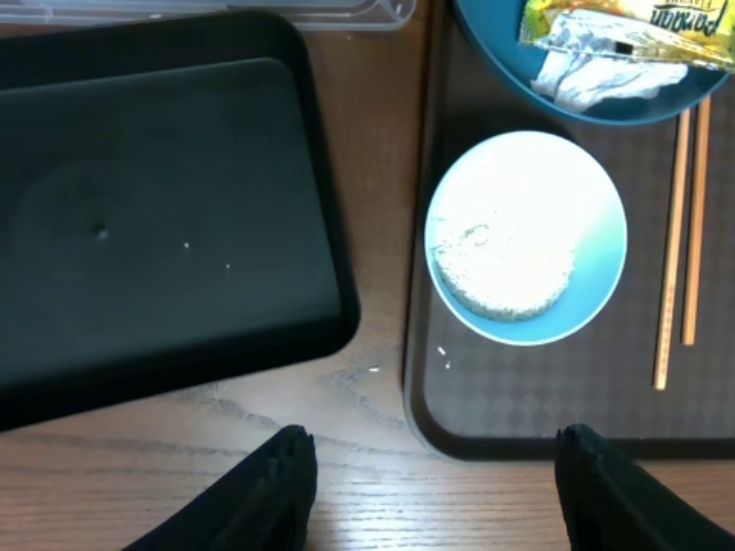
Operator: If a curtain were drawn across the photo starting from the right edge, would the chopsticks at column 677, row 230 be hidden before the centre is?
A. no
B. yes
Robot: B.
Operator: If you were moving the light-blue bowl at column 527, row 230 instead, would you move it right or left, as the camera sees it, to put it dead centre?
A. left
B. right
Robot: A.
